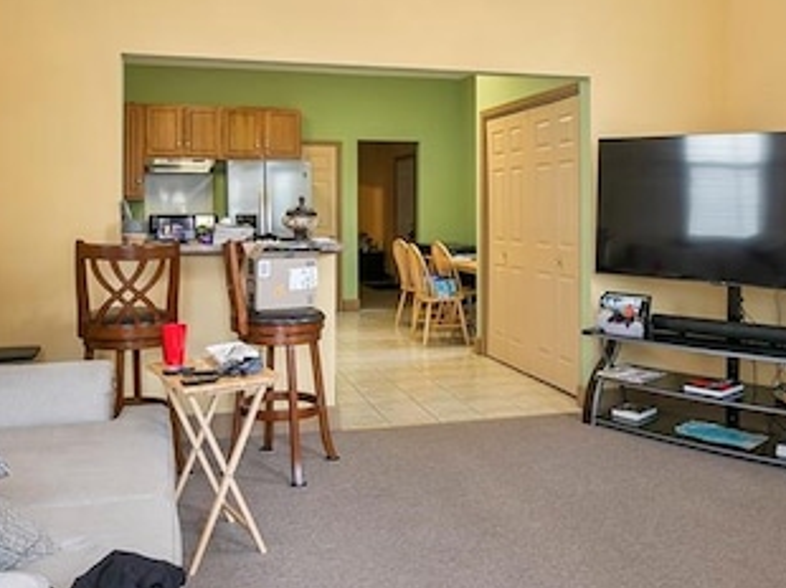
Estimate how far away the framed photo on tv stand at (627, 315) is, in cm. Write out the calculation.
Opposite edges: (596, 315), (651, 315)
Actual size ≈ 31.1 cm
Size in pixels = 651 − 596 = 55 px
Focal length ≈ 750 px
Depth = focal length × actual size / size in pixels = 750 × 31.1 / 55 = 424.1 cm
